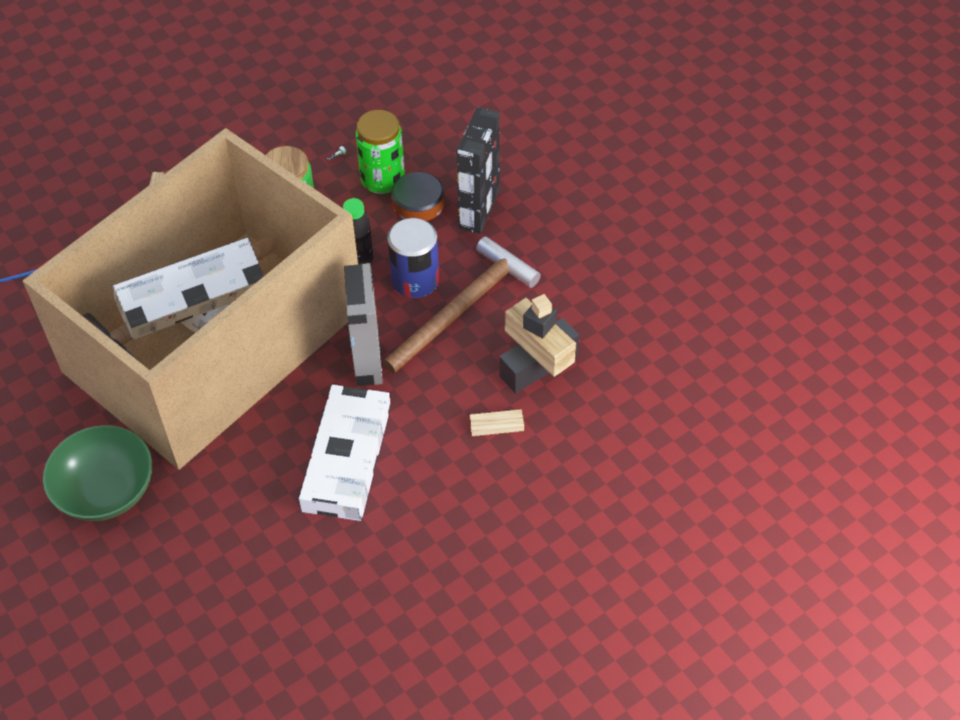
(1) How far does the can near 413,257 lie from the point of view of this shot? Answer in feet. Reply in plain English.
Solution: The range from the camera to the can near 413,257 is 7.1 ft.
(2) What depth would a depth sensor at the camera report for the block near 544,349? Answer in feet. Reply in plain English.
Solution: The camera sees the block near 544,349 at a depth of 6.8 ft.
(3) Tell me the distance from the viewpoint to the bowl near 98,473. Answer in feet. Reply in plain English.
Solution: The camera is separated from the bowl near 98,473 by 6.7 ft.
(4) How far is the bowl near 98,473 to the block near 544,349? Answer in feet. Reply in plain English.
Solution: A straight line from the bowl near 98,473 to the block near 544,349 would be 2.2 ft long.
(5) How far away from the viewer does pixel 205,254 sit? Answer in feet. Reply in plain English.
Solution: Along the camera's viewing axis, pixel 205,254 is 6.8 ft out.
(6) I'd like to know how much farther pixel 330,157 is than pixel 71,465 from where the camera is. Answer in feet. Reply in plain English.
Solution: Along the optical axis, pixel 330,157 is offset behind pixel 71,465 by 1.2 ft.
